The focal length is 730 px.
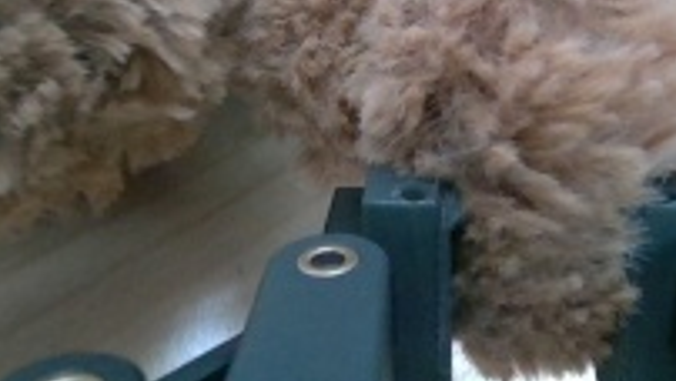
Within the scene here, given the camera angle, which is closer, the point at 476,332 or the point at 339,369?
the point at 339,369

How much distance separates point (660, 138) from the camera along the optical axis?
0.078m

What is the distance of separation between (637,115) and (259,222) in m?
0.109

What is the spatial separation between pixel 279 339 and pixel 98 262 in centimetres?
10.5

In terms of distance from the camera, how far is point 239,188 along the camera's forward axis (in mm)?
176

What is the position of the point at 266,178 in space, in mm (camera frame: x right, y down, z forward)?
(-16, -3, 178)

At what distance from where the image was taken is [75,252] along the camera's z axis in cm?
16.1

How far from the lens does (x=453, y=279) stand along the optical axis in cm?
8.6

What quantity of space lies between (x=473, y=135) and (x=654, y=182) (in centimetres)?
2.1

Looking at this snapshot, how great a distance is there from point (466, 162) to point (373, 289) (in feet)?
0.069

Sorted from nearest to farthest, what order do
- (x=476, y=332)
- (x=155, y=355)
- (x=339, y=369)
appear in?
1. (x=339, y=369)
2. (x=476, y=332)
3. (x=155, y=355)

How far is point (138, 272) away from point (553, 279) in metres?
0.104

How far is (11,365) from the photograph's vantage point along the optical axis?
0.148 meters

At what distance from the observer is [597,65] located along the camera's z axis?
3.04 inches

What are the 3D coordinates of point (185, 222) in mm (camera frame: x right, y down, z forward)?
(-33, 7, 169)

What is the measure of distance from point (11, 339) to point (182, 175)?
0.048 m

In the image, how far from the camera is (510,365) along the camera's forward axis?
3.44 inches

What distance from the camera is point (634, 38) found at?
0.078 metres

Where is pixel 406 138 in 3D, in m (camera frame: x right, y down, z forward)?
(0.008, -0.006, 0.087)

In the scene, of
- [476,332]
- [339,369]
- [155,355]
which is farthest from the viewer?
[155,355]

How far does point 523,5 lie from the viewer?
81 mm
